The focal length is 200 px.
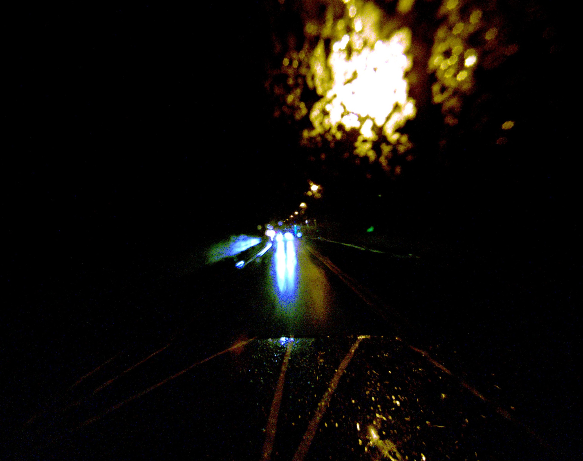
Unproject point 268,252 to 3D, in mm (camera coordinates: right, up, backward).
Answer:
(-1974, -1570, -16653)

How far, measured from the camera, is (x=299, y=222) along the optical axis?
67.6m

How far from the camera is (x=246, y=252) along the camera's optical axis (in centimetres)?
1479

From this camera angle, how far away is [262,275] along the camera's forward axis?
793 cm

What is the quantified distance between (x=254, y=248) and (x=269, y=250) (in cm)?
133

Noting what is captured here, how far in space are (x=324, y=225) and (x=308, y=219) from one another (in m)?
16.0

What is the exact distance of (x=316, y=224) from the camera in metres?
44.6

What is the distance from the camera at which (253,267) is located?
9593 mm

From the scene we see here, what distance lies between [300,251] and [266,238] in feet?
64.7

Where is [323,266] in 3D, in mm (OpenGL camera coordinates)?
(1418, -1553, -9417)

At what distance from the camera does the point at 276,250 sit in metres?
17.2

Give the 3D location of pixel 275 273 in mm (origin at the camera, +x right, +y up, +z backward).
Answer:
(-687, -1614, -8184)

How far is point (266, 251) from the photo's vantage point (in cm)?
1649

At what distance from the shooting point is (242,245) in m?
14.8

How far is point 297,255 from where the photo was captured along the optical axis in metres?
13.6
